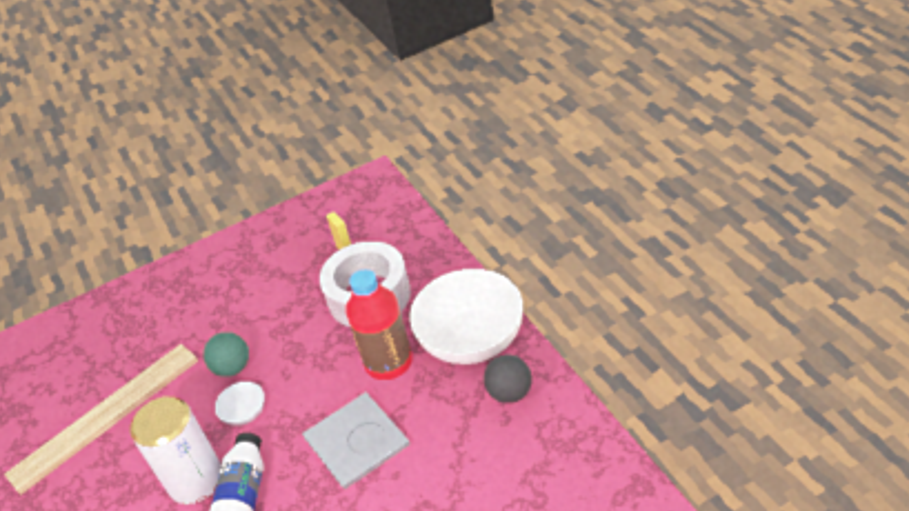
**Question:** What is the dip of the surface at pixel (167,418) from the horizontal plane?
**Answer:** About 1 deg

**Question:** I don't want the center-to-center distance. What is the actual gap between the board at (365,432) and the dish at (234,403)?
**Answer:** About 2.7 inches

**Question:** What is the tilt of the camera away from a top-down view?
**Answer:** About 46 deg

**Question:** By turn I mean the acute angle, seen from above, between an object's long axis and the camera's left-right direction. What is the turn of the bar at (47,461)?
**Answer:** About 45 deg

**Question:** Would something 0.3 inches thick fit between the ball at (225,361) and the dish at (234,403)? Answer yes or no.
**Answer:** Yes

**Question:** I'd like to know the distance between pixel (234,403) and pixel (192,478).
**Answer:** About 5.6 inches

